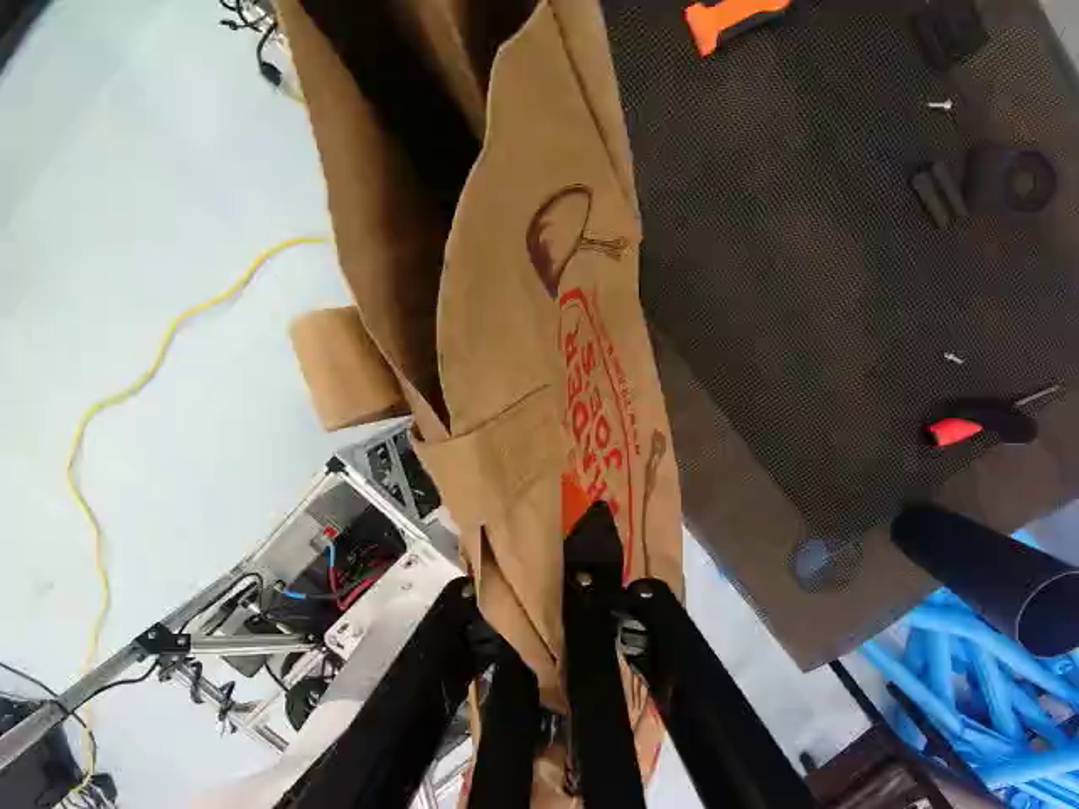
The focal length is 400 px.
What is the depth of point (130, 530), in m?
1.265
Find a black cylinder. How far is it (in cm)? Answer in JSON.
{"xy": [975, 565], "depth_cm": 38.7}
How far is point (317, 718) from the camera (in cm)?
43.3
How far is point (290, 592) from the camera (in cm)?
72.6
